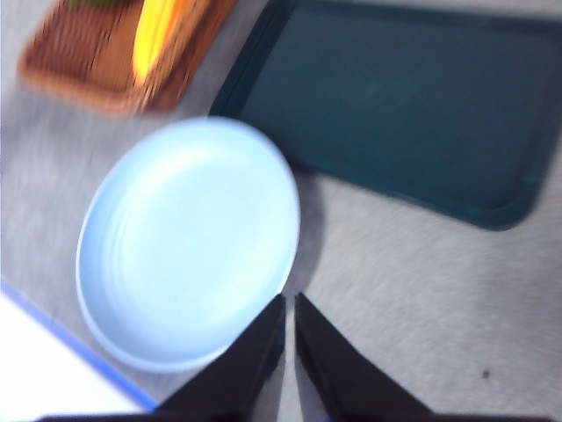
<question>i need the depth for the corn at (x=156, y=36)</question>
<answer>0.347 meters or so.</answer>
<question>dist the corn at (x=156, y=36) to the point at (x=453, y=397)?</question>
<answer>Close to 0.355 meters.</answer>
<question>In this image, which is closer: the point at (x=40, y=163) or the point at (x=459, y=160)?</question>
<answer>The point at (x=459, y=160) sits closer.</answer>
<question>How far away does the point at (x=454, y=110) sit from the point where this was shot?</question>
<answer>Somewhere near 0.286 meters.</answer>
<question>The point at (x=64, y=20) to the point at (x=459, y=160), how far?</question>
<answer>0.410 meters or so.</answer>
<question>Which is further into the scene, the point at (x=64, y=20) or the point at (x=453, y=397)?</question>
<answer>The point at (x=64, y=20) sits farther back.</answer>
<question>Can you estimate how far the point at (x=454, y=110) is from the point at (x=457, y=224)?</question>
<answer>That's roughly 0.085 meters.</answer>
<question>Need depth of the point at (x=162, y=208) from the camera.</question>
<answer>0.360 meters, roughly.</answer>
